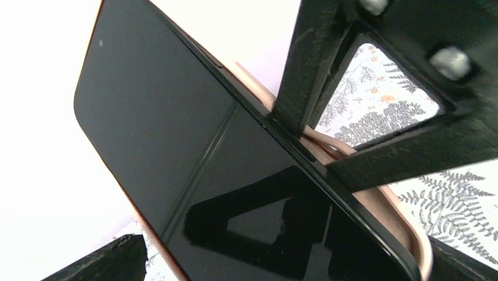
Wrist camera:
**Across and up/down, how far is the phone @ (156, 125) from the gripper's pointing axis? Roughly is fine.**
Move the gripper 4 cm to the left and 4 cm up.

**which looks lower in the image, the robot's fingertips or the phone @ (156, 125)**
The robot's fingertips are lower in the image.

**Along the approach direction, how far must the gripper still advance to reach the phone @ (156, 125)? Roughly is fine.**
Something like 2 cm.

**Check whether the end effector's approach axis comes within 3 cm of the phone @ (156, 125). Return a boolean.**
False

